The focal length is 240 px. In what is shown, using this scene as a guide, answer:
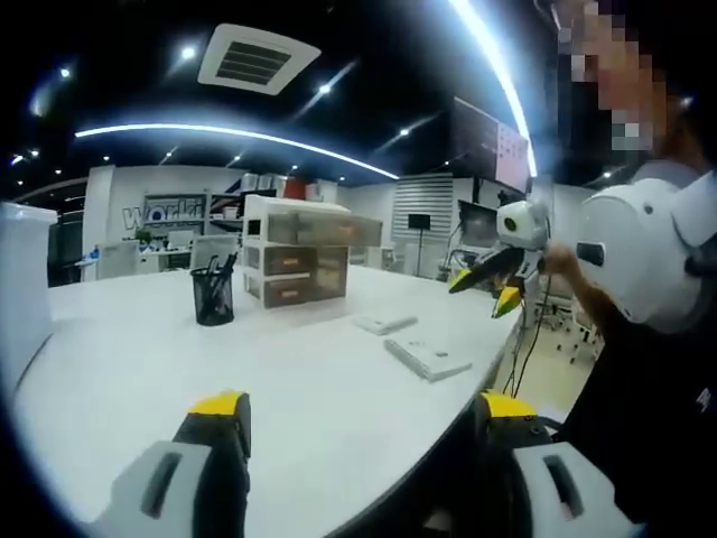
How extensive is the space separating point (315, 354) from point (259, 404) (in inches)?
4.98

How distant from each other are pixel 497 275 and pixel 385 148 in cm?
447.3

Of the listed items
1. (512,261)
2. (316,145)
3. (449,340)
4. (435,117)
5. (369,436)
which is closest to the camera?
(369,436)

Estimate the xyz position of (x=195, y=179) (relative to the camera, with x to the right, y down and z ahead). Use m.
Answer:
(-3.657, -2.293, 3.812)

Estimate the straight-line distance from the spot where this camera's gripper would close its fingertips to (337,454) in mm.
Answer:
93

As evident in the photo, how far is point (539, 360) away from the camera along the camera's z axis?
1.740 meters

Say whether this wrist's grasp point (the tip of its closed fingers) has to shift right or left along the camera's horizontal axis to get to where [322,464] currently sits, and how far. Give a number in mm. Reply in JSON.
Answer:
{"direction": "left", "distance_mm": 29}

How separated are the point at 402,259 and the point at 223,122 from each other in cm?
455.5

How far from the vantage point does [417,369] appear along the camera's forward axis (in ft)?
0.946

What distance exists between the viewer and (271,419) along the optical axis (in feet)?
0.604

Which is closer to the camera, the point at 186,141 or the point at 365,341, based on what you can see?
the point at 365,341

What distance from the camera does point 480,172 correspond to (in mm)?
895

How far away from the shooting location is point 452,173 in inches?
183.68

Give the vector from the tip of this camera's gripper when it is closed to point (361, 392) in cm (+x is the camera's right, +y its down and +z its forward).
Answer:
(0.0, 6.9, 11.9)

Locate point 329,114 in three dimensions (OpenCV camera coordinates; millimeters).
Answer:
(-493, -2517, 2813)

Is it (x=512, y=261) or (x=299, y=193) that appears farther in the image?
(x=299, y=193)

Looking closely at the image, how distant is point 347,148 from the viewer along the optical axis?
4006mm

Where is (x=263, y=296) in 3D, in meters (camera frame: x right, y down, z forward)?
(-0.206, 0.023, 0.459)

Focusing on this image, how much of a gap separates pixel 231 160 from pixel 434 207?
4.717 m

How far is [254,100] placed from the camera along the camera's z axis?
2.180m

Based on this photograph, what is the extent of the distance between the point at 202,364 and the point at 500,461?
326 mm

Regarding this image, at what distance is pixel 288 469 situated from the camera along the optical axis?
13.2 centimetres

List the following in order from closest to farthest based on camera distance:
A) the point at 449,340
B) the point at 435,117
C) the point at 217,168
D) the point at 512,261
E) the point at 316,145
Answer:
the point at 512,261, the point at 449,340, the point at 435,117, the point at 316,145, the point at 217,168

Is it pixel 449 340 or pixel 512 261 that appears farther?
pixel 449 340

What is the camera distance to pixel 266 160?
176.59 inches

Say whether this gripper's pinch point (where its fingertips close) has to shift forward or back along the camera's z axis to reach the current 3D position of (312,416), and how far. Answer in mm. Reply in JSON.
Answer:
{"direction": "forward", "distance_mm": 74}

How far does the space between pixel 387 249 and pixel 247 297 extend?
172.54 inches
